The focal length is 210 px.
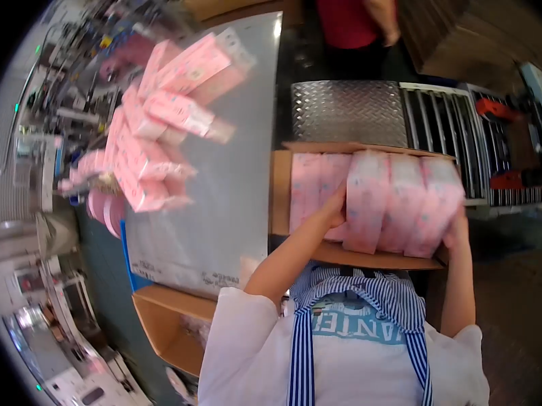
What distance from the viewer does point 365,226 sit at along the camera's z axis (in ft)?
1.46

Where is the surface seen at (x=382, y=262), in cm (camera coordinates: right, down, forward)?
(27.6, 14.9, 45.4)

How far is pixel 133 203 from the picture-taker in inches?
23.23

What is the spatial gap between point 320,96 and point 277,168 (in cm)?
46.2

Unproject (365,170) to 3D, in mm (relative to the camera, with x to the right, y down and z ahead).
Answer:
(188, -68, 386)

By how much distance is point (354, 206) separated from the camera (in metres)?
0.43

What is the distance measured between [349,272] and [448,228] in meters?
0.26

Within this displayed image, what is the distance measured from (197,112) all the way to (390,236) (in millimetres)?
630

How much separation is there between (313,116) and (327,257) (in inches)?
23.61

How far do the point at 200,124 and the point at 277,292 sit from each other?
51.4 centimetres

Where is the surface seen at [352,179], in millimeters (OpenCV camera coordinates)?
(161, -47, 393)

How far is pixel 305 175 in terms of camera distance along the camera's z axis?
0.59 meters

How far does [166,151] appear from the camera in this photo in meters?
0.72

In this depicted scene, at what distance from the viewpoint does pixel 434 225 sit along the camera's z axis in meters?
0.36

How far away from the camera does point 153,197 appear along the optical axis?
2.024 ft

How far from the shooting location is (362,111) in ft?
2.49

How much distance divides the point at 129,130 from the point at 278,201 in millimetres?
594

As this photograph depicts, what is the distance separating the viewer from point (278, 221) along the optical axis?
24.69 inches
